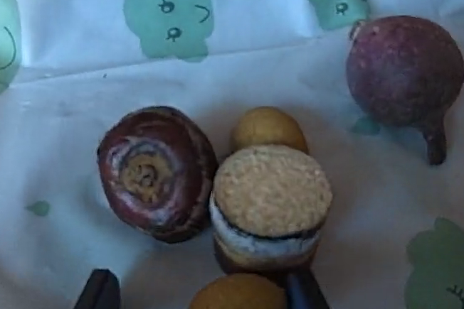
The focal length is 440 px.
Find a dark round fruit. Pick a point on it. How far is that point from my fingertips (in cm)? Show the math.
Where the fingertips would meet: at (198, 284), depth ≈ 13.1 cm
Dark round fruit: at (154, 158), depth ≈ 13.1 cm
Forward = object depth - fingertip depth = 13.1 - 13.1 = 0.0 cm
Right of the fingertips ≈ -1.3 cm
Down from the fingertips ≈ -3.9 cm
Total distance = √(forward² + right² + down²) = √(0.0² + (-1.3)² + (-3.9)²) = 4.1 cm
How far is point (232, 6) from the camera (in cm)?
20.9
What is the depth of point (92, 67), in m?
0.20
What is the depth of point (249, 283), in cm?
10.9
